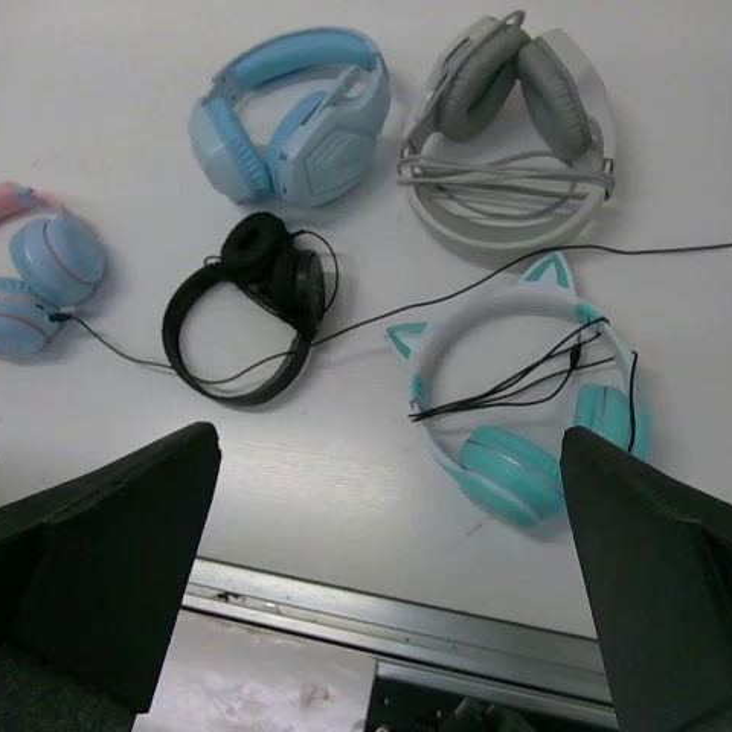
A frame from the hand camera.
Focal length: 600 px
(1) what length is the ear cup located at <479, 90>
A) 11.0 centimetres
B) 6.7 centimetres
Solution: A) 11.0 centimetres
